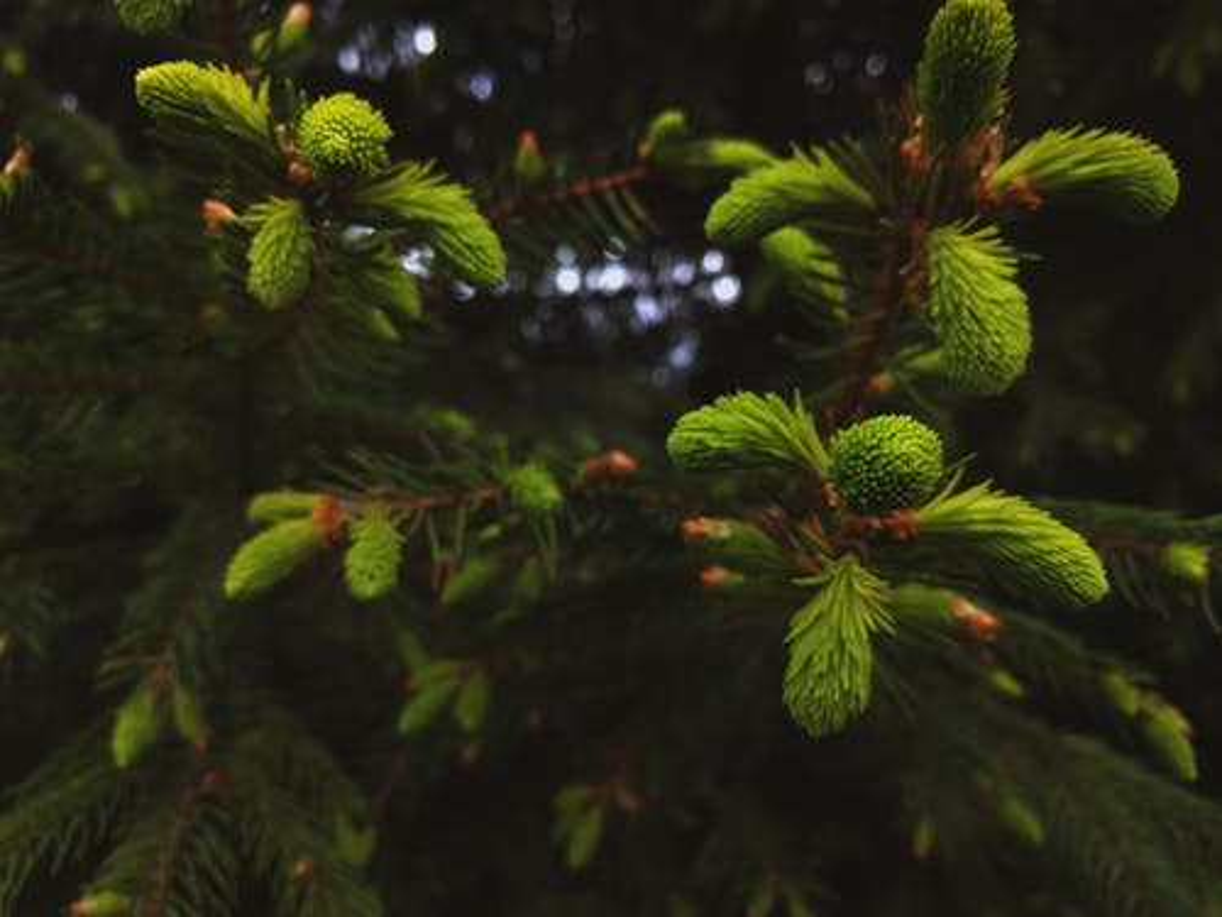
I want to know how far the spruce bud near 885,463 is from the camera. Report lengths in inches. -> roughly 10.6 in
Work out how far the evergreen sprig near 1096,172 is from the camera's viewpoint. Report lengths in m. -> roughly 0.292 m
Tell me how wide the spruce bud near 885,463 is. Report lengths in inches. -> roughly 0.8 in
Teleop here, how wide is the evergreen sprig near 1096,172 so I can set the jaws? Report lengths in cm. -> roughly 1.4 cm
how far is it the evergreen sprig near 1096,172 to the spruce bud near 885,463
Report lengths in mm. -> roughly 73 mm
